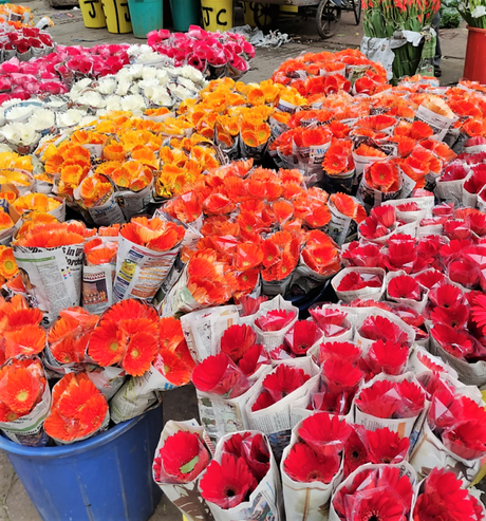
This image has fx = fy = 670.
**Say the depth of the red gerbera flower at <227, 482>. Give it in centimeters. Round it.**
114 cm

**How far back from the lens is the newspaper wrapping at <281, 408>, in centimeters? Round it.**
122 cm

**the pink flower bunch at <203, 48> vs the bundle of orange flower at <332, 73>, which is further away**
the pink flower bunch

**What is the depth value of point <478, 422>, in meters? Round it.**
1.16 m

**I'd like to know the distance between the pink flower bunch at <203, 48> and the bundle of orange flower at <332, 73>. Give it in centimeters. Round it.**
89 cm

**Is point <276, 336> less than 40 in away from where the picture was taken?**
nope

